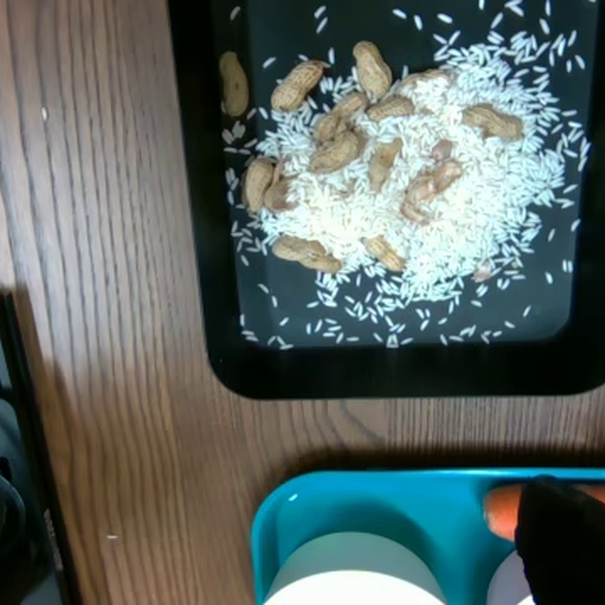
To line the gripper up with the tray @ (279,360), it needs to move 1.1 centimetres to the right.
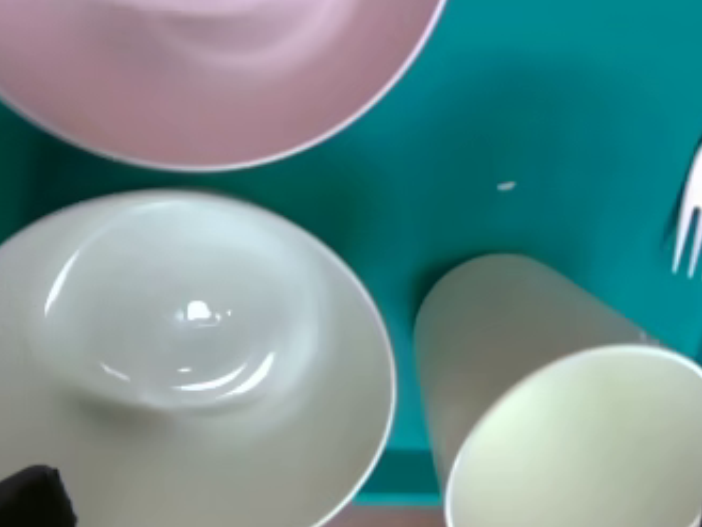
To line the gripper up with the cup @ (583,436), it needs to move 6.2 centimetres to the right.
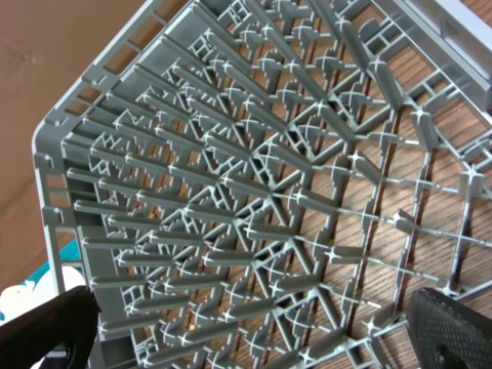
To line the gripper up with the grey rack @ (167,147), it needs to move 12.0 centimetres to the left.
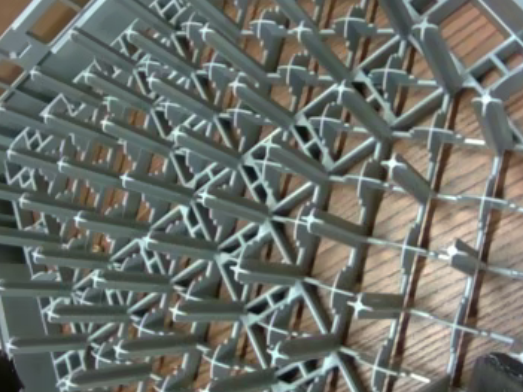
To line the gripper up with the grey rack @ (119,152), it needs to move 12.1 centimetres to the left.
